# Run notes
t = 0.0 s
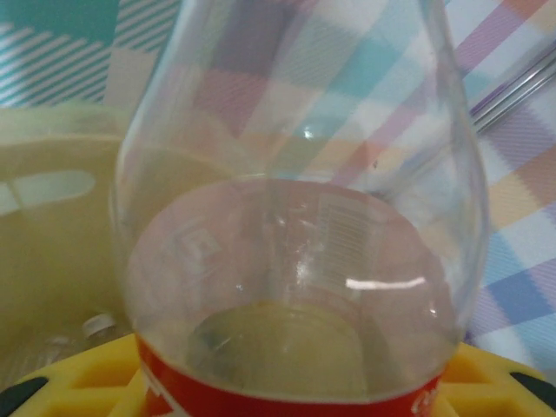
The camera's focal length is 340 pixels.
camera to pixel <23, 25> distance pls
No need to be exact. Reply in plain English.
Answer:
It's 26 centimetres away.
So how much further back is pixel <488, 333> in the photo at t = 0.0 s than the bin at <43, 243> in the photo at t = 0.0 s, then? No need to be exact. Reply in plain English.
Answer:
51 centimetres behind.
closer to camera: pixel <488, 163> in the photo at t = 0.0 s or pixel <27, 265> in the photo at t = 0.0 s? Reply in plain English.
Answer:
Pixel <27, 265> in the photo at t = 0.0 s, it seems.
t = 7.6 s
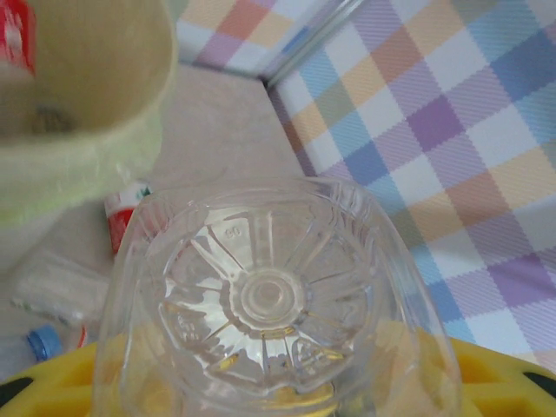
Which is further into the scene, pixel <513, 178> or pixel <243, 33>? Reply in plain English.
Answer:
It would be pixel <243, 33>.
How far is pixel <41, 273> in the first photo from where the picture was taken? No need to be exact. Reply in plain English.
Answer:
Approximately 25 centimetres.
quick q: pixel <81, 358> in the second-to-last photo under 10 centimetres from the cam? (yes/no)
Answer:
yes
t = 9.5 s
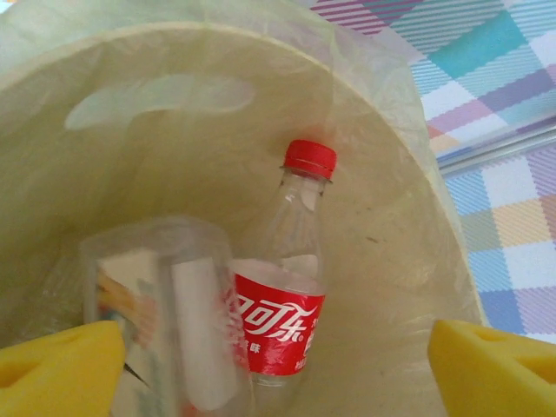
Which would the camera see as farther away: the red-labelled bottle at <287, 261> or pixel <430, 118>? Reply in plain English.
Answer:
It would be pixel <430, 118>.
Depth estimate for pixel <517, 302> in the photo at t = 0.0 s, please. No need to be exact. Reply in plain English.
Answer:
About 68 centimetres from the camera.
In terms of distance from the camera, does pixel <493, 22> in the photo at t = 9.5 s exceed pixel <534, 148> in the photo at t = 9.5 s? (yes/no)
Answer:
no
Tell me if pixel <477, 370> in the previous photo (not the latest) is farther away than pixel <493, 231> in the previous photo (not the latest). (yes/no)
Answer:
no
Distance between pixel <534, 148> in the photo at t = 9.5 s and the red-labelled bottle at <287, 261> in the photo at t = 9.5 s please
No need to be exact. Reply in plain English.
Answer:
About 75 centimetres apart.
